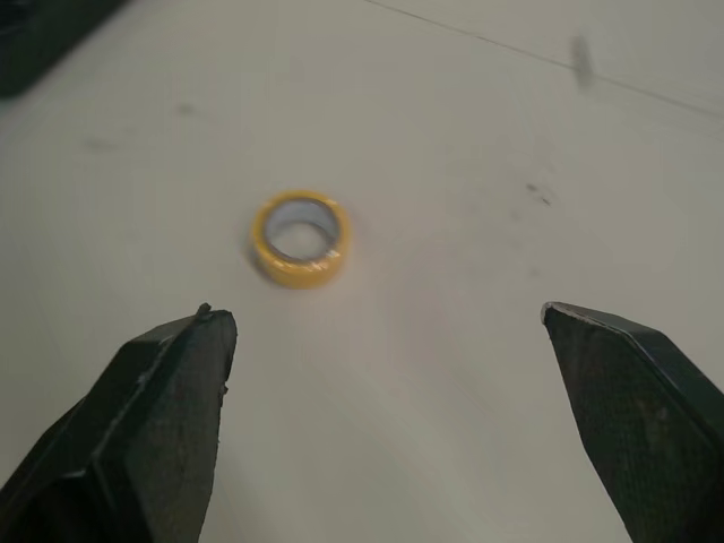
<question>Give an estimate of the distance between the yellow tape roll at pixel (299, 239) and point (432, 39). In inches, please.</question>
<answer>~7 inches</answer>
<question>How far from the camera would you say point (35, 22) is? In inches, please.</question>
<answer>~10 inches</answer>
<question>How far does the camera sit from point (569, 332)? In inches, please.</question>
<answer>~4 inches</answer>
